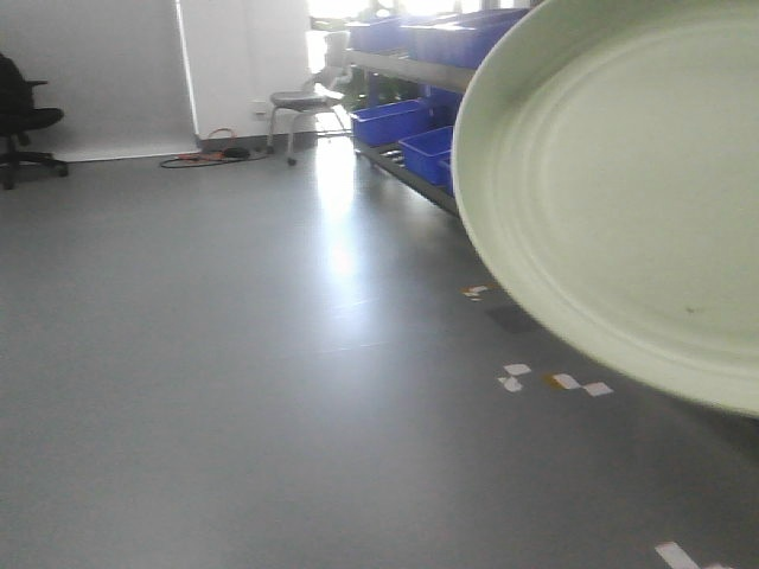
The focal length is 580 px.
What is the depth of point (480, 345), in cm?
183.4
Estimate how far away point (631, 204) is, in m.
0.242
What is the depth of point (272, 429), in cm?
148.2
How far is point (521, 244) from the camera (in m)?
0.247
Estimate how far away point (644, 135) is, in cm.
25.7
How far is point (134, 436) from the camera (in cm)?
146.2
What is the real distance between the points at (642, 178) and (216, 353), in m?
1.698
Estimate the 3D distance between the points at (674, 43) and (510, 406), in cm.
137.1
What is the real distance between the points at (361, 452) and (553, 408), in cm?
53.3
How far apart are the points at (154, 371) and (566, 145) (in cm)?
170.5
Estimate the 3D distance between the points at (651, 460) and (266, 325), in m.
1.235
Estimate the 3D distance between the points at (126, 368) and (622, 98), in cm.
175.2
